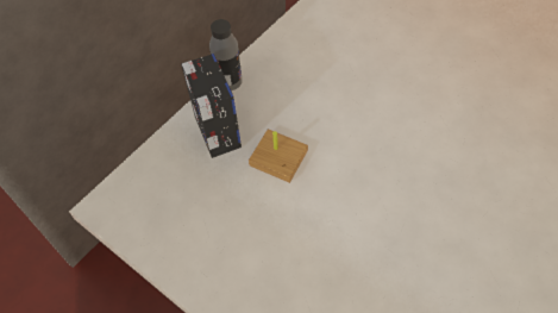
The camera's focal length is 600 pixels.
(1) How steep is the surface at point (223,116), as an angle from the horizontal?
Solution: 90°
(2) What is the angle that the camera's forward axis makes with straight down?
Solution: 31°
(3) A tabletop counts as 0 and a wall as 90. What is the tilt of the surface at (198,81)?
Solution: 1°
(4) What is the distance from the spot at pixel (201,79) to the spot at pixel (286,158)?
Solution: 18 cm
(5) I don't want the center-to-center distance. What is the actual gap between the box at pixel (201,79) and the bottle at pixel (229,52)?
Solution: 3 cm
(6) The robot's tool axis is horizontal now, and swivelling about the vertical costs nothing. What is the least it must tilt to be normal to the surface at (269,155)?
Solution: 89°
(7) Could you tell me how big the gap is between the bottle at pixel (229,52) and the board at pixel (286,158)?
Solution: 11 cm
